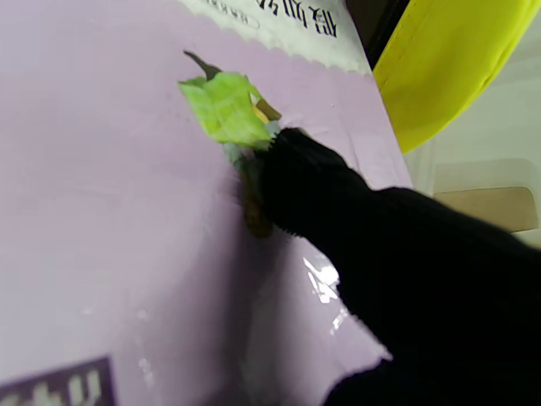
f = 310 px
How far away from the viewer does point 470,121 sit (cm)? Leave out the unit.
52
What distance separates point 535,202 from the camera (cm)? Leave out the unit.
42
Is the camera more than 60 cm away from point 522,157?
No.
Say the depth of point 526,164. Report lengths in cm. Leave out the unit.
44
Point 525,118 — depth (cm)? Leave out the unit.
47
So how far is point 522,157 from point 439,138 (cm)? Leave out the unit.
12
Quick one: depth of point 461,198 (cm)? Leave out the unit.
47
